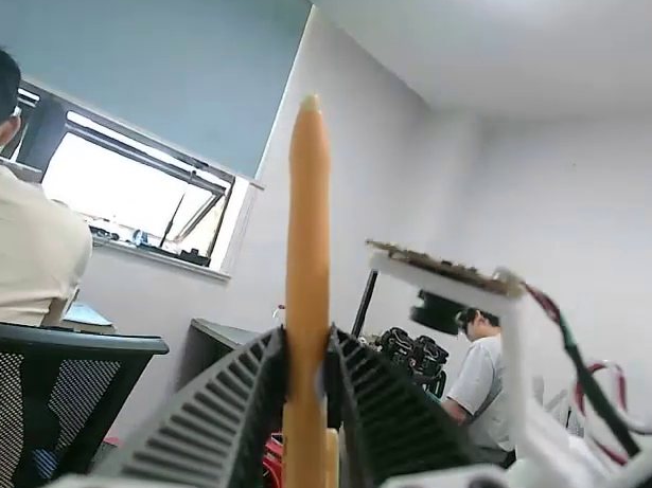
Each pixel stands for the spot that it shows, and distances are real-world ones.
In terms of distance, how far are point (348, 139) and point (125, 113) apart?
1481mm

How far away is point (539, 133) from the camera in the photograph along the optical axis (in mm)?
3191

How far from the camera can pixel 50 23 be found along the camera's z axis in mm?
1850

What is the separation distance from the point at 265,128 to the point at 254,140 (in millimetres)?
93

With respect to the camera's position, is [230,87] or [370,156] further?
[370,156]

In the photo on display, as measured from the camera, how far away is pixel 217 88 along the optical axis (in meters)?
2.350

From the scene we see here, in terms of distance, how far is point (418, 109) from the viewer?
3.554m

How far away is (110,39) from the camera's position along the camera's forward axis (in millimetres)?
2002

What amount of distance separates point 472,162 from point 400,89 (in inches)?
29.12

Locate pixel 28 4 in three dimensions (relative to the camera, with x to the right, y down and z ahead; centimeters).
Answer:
(-112.3, -90.3, 179.2)

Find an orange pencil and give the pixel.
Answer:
(306, 231)

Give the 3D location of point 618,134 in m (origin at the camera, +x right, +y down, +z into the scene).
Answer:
(1.705, -0.637, 2.812)

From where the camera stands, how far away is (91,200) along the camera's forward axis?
212.2 centimetres

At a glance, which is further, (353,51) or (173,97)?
(353,51)

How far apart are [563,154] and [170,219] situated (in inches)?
94.35

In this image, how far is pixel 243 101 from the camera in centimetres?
245.2

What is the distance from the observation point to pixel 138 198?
2.258 metres
